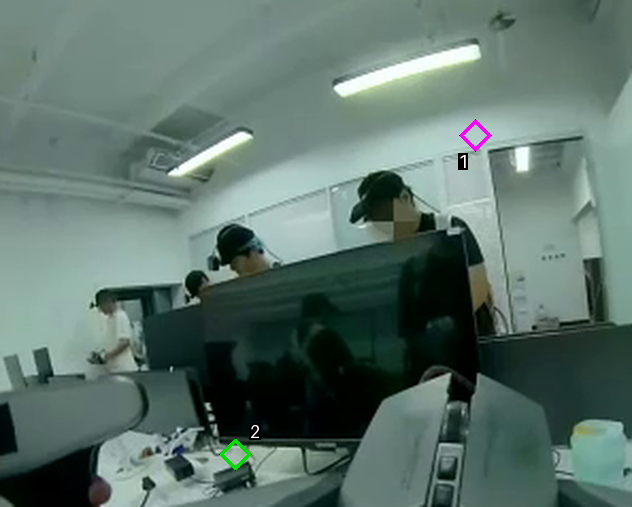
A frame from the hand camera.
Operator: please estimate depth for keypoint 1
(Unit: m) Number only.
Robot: 2.69
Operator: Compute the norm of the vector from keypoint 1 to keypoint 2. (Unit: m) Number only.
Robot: 2.97
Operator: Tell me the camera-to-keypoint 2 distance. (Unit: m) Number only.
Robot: 0.85
